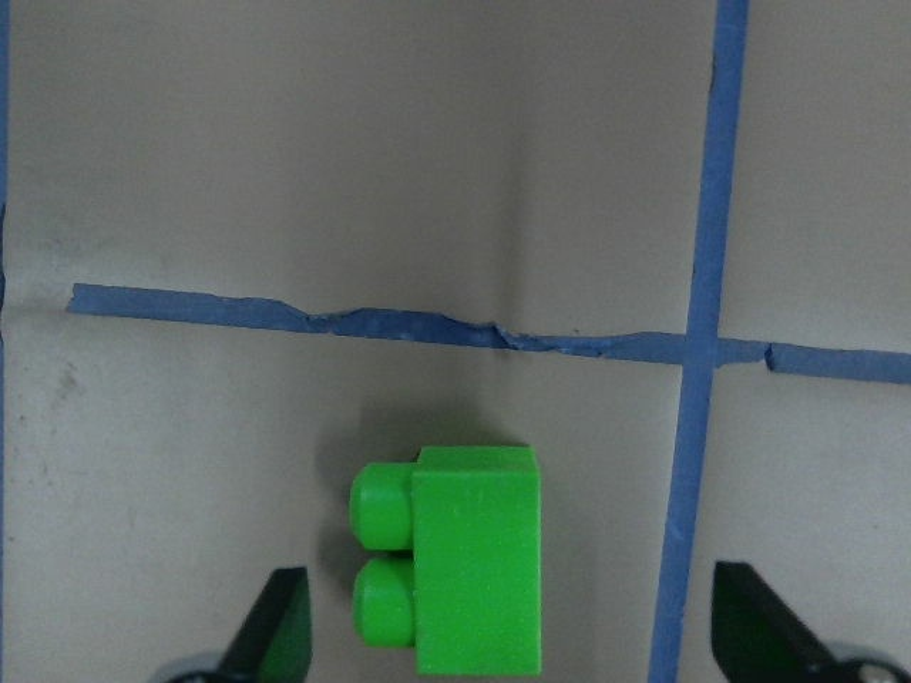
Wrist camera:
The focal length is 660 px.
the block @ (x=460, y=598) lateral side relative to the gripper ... Left.
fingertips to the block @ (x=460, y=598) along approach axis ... 3 cm.
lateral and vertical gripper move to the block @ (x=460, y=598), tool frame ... Left by 1 cm, down by 2 cm.
